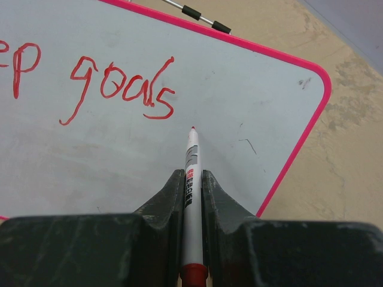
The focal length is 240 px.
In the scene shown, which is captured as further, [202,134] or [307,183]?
[307,183]

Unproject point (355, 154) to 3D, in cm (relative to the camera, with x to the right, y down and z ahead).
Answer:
(26.9, 1.3, 39.5)

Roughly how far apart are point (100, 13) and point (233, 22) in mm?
320

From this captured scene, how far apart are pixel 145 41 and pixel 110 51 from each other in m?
0.032

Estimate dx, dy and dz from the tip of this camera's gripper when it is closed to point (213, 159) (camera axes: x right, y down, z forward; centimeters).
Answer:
(1.9, -0.5, 8.7)

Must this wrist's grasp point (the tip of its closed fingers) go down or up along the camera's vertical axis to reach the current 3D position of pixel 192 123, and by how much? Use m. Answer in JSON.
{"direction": "up", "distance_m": 0.040}

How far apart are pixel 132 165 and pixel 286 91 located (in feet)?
0.542

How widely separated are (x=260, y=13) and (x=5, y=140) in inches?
18.19

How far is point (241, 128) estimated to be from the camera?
0.220 metres

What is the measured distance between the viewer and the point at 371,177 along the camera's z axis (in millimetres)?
387

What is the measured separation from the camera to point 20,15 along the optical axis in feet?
0.628

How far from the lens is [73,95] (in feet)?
0.716

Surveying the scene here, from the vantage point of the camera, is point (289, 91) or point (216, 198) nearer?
point (216, 198)

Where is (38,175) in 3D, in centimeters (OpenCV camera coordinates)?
(-17.8, 3.2, 26.2)

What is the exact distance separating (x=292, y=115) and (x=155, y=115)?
125 mm

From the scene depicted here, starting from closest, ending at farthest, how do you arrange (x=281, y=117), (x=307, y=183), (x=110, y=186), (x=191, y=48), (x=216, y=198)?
(x=216, y=198), (x=191, y=48), (x=281, y=117), (x=110, y=186), (x=307, y=183)

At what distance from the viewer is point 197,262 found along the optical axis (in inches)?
3.40

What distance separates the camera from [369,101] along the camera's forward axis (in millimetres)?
424

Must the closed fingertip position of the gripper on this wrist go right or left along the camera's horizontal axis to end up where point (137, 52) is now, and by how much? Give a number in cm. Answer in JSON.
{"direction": "left", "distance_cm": 4.8}

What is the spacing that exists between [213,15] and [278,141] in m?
0.330

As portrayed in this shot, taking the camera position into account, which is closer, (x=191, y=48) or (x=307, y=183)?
(x=191, y=48)

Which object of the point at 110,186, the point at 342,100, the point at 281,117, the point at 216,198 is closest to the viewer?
the point at 216,198

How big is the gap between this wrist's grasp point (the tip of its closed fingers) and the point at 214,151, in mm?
86

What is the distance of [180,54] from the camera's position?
7.69 inches

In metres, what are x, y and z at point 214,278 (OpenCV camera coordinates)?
(0.006, 0.040, 0.071)

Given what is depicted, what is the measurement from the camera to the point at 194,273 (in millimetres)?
82

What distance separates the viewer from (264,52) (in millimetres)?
190
